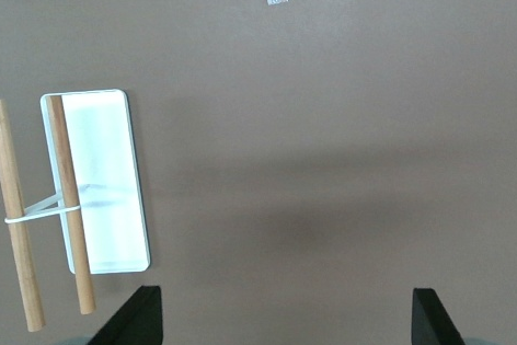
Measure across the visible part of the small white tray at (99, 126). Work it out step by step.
True span ≈ 24.2 cm
Opposite edges: (82, 92), (108, 272)
Span in the image = √((108 − 82)² + (272 − 92)²) = 182 px
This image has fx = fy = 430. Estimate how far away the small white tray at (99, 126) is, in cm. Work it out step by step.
Depth = focal length × true span / span in the image = 430 × 24.2 / 182 = 57.2 cm
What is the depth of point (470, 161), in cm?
54.1
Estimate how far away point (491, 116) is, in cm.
53.1
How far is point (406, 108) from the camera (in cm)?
53.2
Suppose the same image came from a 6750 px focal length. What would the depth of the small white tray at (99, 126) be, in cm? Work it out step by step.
Depth = focal length × true span / span in the image = 6750 × 24.2 / 182 = 897.5 cm
